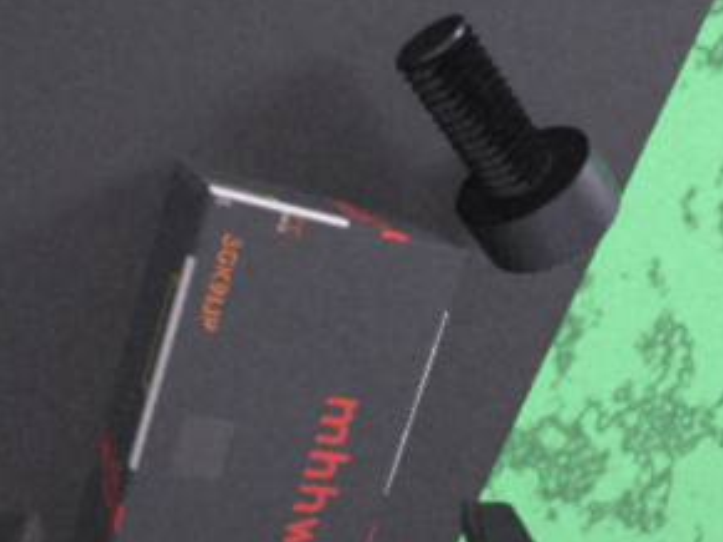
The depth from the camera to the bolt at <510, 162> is 14.4cm.
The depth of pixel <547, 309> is 18.7cm.
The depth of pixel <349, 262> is 12.4cm.
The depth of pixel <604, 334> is 20.0cm.
